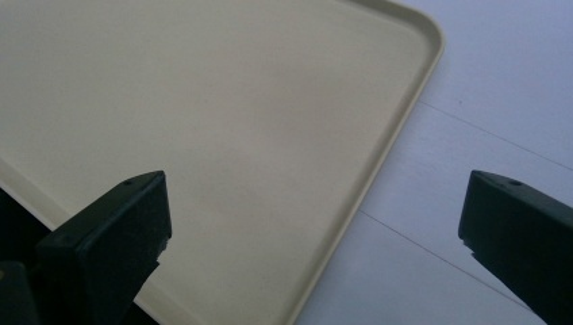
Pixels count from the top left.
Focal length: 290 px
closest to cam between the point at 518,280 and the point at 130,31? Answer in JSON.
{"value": "point at 518,280"}
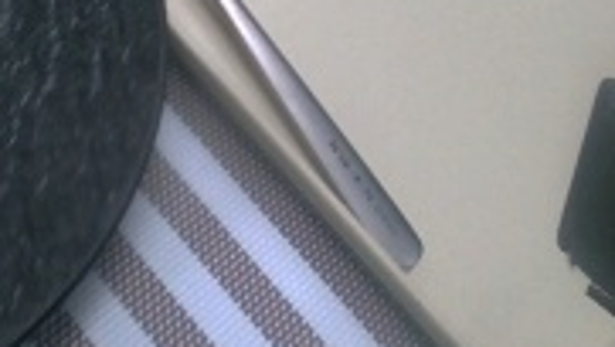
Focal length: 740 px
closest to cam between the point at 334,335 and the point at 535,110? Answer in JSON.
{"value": "point at 334,335"}
